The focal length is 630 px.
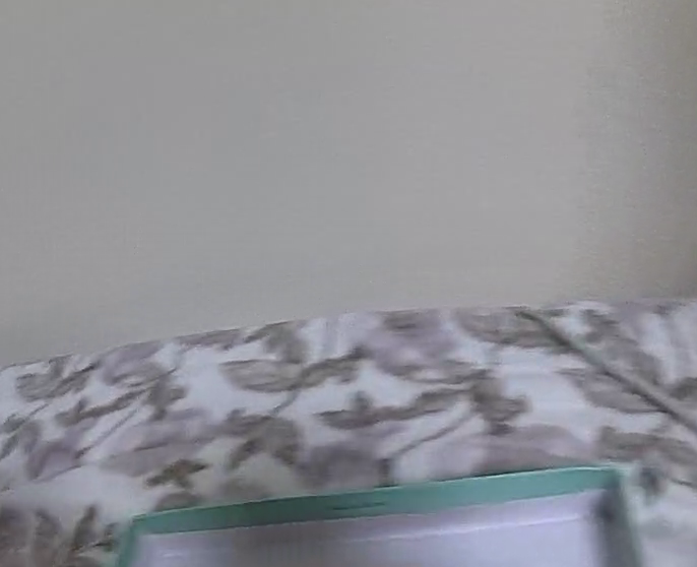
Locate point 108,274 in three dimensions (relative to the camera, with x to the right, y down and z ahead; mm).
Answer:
(-177, -14, 445)

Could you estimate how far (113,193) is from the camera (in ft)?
1.347

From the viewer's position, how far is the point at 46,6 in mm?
342

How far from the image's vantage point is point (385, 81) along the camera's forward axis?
0.343 meters

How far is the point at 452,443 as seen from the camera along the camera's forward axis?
0.962 feet

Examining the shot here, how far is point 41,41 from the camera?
14.02 inches

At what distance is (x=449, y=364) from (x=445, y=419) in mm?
39

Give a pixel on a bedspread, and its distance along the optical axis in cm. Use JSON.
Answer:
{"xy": [359, 399], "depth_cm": 33.7}

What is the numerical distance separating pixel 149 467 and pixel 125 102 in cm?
22.9

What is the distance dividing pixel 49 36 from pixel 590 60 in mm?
321

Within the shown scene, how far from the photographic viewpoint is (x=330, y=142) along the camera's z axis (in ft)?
1.210

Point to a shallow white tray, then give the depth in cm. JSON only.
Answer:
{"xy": [625, 562], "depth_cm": 21.1}

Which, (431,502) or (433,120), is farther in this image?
(433,120)

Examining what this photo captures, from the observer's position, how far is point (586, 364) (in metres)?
0.316

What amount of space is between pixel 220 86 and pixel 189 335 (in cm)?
19.1

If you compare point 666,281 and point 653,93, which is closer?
point 653,93

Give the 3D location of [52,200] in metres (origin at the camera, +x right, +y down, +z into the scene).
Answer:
(-0.212, -0.072, 0.421)

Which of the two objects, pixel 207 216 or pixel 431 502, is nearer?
pixel 431 502

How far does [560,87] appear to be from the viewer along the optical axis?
32.5cm
